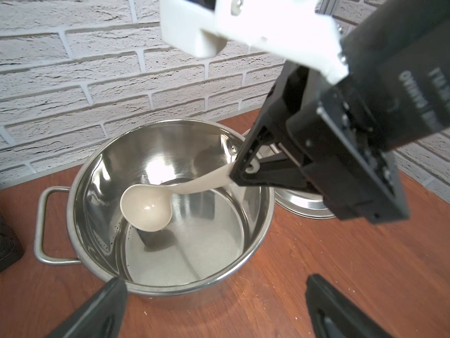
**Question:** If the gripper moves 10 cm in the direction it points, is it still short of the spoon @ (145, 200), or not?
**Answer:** yes

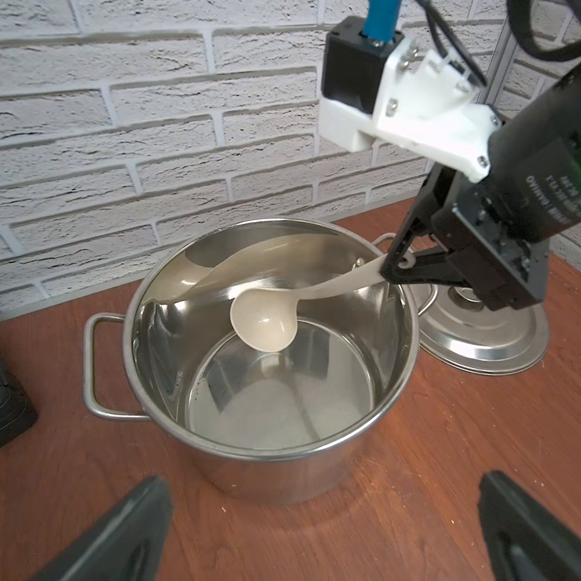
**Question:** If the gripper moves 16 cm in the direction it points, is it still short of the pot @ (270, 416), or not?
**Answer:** yes

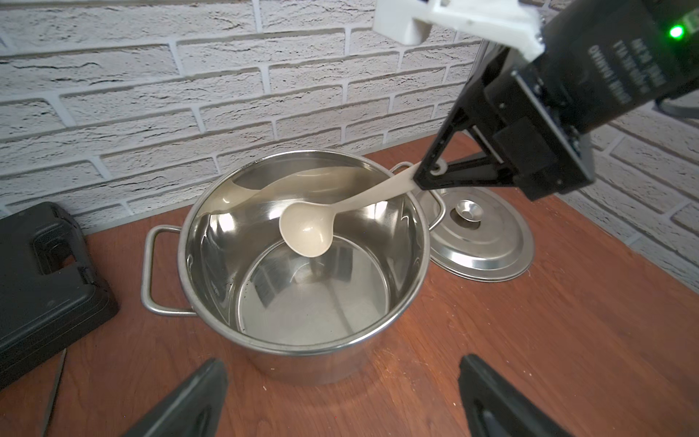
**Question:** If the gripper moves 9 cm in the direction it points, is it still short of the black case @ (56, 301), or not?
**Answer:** yes

